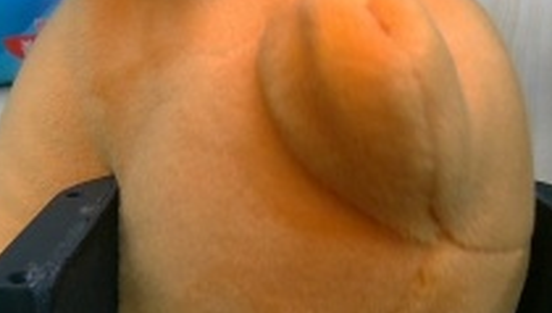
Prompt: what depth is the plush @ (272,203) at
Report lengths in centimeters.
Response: approx. 7.1 cm

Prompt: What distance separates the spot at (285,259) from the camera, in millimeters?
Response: approx. 70 mm

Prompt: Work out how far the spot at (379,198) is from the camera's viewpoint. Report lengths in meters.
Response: approx. 0.068 m

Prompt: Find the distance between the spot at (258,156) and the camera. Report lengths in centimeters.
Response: approx. 7.2 cm

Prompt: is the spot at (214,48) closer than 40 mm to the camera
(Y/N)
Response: N

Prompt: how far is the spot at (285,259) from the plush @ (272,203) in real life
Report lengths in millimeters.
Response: approx. 7 mm

